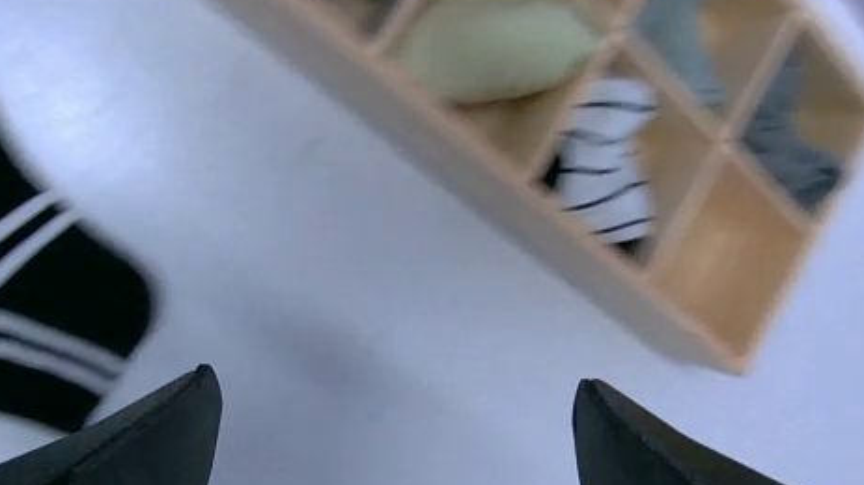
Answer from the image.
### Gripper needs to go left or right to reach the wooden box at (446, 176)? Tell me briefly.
It's right for the wooden box at (446, 176).

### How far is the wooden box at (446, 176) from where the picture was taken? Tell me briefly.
Somewhere near 31.7 cm.

